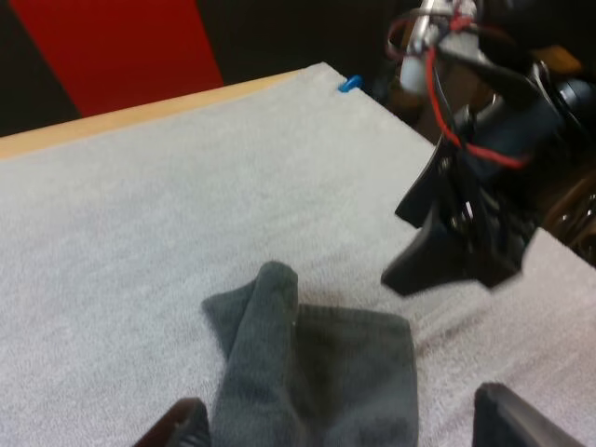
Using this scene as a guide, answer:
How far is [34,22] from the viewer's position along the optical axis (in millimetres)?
859

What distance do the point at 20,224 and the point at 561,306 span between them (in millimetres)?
541

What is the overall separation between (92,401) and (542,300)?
443 millimetres

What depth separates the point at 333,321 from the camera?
52.6 cm

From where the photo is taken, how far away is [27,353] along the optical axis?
17.67 inches

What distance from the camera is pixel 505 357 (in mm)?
537

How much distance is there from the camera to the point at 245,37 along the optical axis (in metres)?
1.124

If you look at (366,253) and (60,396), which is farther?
(366,253)

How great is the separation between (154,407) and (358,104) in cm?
50.9

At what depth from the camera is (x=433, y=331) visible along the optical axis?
54.3 centimetres

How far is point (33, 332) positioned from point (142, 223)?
0.147 metres

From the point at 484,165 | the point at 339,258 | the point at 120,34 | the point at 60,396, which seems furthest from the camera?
the point at 120,34

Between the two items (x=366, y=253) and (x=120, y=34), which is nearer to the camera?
(x=366, y=253)

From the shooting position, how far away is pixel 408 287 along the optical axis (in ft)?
1.095

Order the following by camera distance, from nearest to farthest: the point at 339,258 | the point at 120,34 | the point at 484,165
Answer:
the point at 484,165 → the point at 339,258 → the point at 120,34

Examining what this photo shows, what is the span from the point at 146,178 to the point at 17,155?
133 millimetres

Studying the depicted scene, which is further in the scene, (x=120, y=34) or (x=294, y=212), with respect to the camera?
(x=120, y=34)

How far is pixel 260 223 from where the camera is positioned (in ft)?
1.958

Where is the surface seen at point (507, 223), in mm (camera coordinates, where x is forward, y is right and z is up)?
(281, 98, 5)

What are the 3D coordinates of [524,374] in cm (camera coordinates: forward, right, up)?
(52.7, 19.8, -13.0)

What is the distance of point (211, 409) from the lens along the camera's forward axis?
44.6 cm

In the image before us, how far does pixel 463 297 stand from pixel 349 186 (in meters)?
0.184

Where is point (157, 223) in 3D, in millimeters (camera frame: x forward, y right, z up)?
(569, -152, 11)
